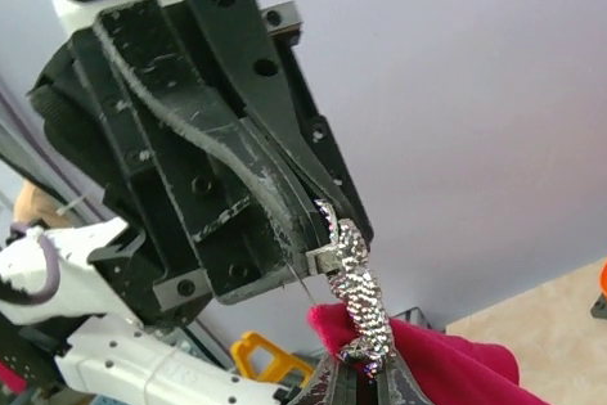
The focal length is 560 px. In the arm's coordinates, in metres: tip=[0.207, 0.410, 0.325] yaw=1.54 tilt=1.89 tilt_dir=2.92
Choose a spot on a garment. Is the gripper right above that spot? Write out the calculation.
Garment: pixel (466, 373)
Going straight down, the gripper lands at: (366, 358)
Gap right in the image ≈ 0.022 m
Gap up in the image ≈ -0.003 m
Image right, in the arm's axes = (cos(yaw), sin(yaw)) = (cos(1.54), sin(1.54)) = (0.031, 1.000)
Image up, in the arm's axes = (-sin(yaw), cos(yaw)) = (-1.000, 0.031)
Move = gap right × image right + gap up × image up = 0.022 × (0.031, 1.000) + (-0.003) × (-1.000, 0.031) = (0.004, 0.022) m
Target = tip + move = (0.207, 0.410) + (0.004, 0.022) = (0.211, 0.432) m
Length of the move = √(0.004² + 0.022²) = 0.022 m
Lined up (within 0.02 m)? 0.022 ≥ 0.02, so no
